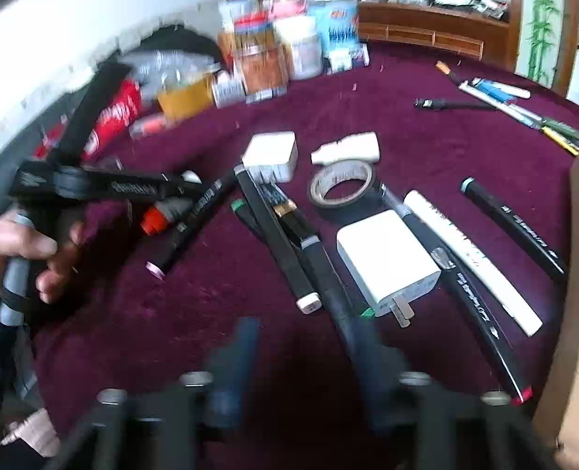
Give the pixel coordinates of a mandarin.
I can't answer that: there isn't a mandarin in the photo.
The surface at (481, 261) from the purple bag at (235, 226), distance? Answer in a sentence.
The camera can't see the purple bag from here.
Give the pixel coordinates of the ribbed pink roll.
I can't spot any ribbed pink roll.
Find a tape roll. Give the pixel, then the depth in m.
(342, 185), 0.24m
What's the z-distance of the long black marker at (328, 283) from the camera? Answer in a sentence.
The picture puts the long black marker at (328, 283) at a depth of 0.17m.
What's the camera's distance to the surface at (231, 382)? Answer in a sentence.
In camera coordinates, the surface at (231, 382) has a depth of 0.08m.
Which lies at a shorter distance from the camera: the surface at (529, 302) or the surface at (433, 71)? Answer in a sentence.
For the surface at (529, 302) versus the surface at (433, 71), closer to the camera is the surface at (529, 302).
